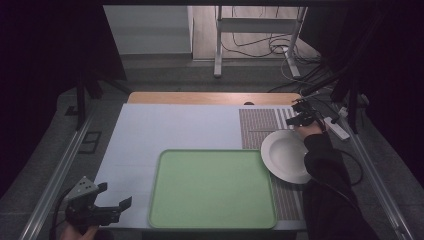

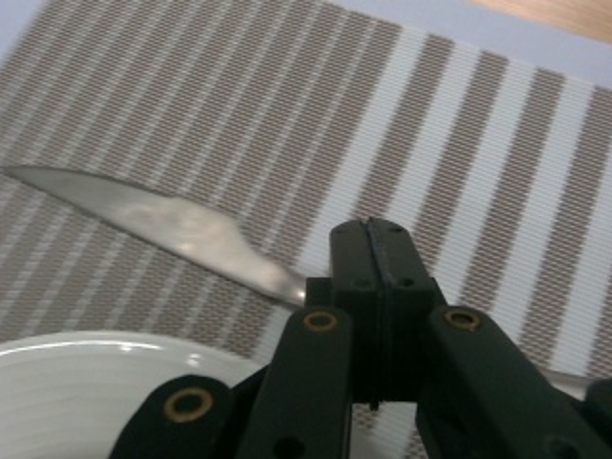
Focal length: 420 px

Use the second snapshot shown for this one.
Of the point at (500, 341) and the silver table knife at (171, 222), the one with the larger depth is the silver table knife at (171, 222).
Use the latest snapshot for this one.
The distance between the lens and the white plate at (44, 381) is 4.3 in.
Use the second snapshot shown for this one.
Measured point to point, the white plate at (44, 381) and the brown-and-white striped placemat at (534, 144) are 6.9 in apart.
